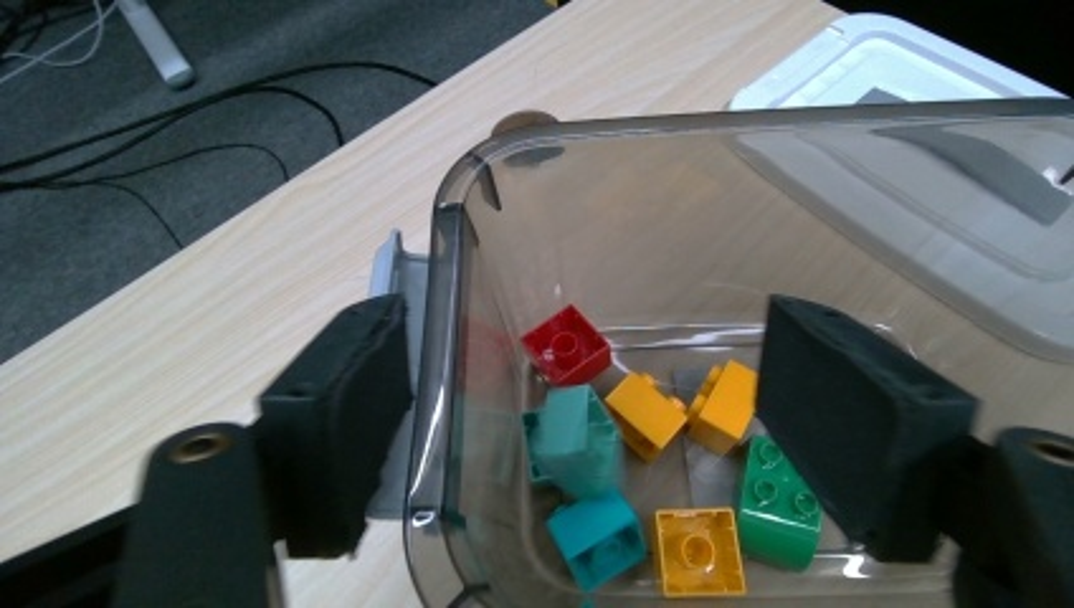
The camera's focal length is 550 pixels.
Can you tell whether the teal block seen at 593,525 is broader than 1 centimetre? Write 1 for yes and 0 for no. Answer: 1
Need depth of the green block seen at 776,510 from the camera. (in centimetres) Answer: 22.3 centimetres
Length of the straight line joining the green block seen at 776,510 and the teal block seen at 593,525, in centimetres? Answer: 7.6 centimetres
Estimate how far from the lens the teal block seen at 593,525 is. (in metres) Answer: 0.216 metres
